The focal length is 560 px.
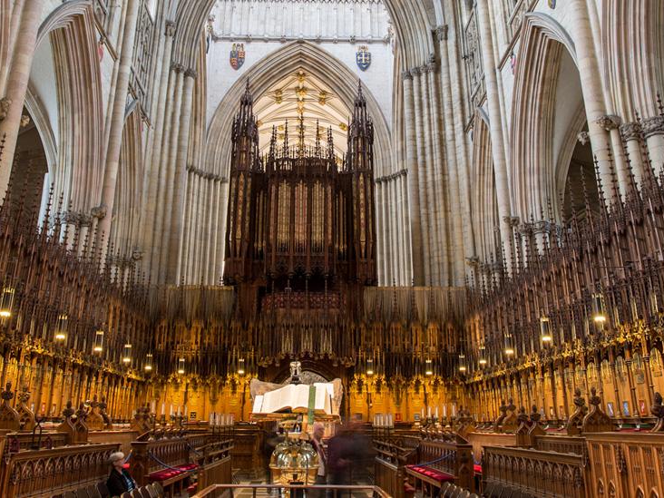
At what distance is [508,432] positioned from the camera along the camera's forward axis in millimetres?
9795

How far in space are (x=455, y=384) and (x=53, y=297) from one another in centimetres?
1248

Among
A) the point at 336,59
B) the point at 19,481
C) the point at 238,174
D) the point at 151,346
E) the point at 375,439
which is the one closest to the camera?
the point at 19,481

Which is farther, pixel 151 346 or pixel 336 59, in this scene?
pixel 336 59

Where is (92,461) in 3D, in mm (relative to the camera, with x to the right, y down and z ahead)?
(-3239, 2865, 7456)

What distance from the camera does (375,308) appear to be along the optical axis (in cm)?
1941

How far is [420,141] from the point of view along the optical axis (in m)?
25.2

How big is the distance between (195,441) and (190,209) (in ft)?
62.7

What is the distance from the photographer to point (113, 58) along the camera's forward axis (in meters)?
18.3

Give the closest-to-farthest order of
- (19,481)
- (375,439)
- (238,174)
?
1. (19,481)
2. (375,439)
3. (238,174)

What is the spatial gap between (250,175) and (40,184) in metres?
11.1

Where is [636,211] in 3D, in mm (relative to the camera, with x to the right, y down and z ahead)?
(5333, -652, 9940)

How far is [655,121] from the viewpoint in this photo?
11409 millimetres

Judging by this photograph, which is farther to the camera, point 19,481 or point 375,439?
point 375,439

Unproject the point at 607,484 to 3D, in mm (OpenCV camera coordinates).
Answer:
(2602, 2232, 5355)

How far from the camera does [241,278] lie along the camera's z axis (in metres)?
20.0

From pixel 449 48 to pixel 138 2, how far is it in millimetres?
12752

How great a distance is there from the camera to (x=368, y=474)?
12.7 m

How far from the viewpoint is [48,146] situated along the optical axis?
65.0ft

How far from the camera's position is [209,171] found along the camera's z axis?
31857mm

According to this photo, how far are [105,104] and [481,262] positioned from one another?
47.1ft

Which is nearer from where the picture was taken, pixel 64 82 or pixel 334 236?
pixel 64 82

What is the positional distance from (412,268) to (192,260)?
1143cm
